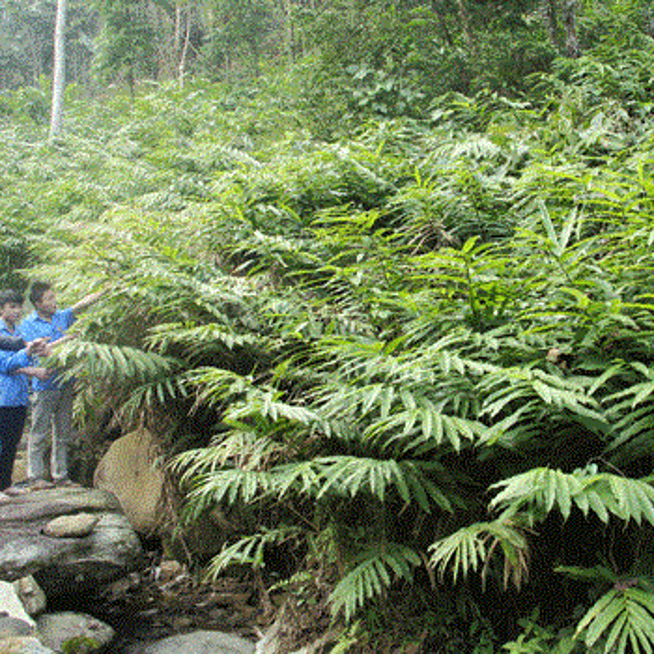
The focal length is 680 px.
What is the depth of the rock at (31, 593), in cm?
466.0
